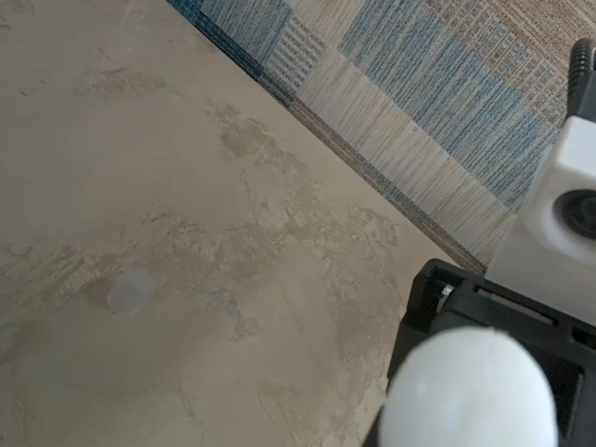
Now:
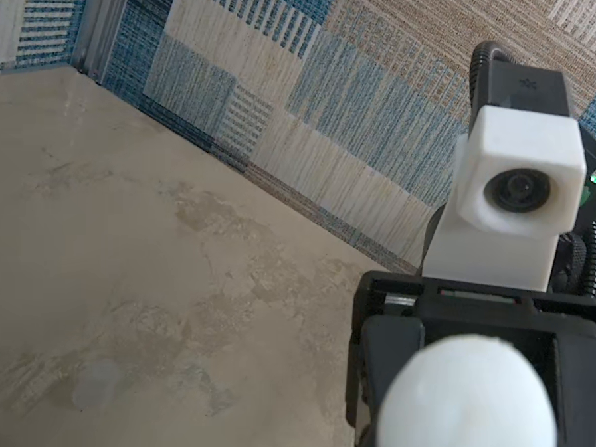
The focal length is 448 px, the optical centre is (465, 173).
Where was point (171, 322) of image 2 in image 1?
[206, 242]
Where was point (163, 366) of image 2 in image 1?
[194, 284]
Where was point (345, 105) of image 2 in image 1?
[398, 54]
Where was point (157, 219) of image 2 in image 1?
[202, 138]
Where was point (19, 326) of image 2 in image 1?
[64, 220]
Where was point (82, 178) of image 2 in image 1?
[135, 85]
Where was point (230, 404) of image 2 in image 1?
[253, 332]
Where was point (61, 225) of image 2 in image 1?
[111, 128]
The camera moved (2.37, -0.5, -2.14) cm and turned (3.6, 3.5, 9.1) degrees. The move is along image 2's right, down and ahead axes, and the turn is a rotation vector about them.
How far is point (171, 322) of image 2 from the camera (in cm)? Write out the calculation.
Same point in image 1: (206, 242)
Lens distortion: small, but non-square pixels can throw off triangulation
Depth ≈ 44.9 cm
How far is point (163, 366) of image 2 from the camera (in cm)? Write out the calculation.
Same point in image 1: (194, 284)
Lens distortion: small, but non-square pixels can throw off triangulation
Depth ≈ 41.2 cm
